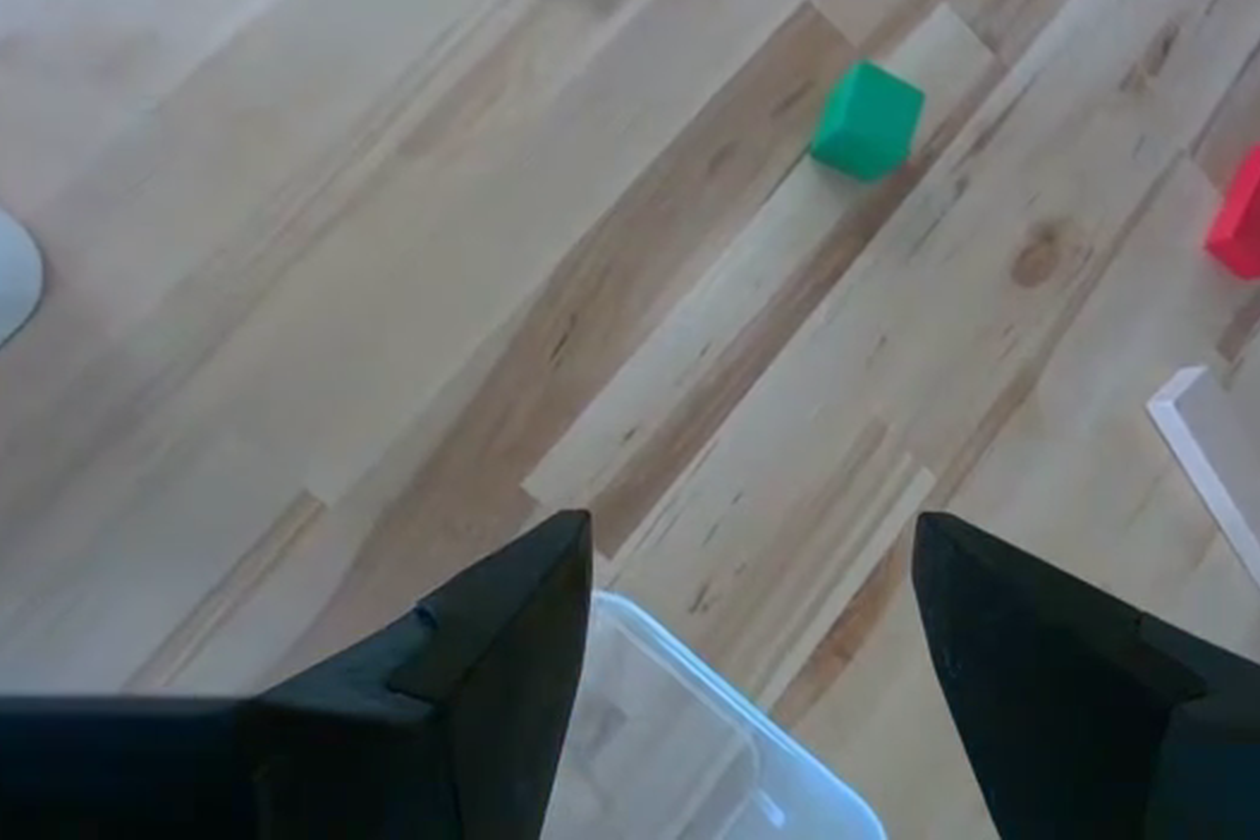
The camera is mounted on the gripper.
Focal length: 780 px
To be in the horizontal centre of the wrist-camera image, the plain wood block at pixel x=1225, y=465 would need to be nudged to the left.
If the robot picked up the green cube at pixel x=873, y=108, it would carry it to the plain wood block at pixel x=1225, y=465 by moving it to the right in the frame.
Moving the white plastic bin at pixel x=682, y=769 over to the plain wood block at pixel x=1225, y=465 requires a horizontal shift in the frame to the right.
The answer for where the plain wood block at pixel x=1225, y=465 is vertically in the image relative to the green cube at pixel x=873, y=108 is down.
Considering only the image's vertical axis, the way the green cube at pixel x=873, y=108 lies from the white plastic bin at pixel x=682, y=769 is up.
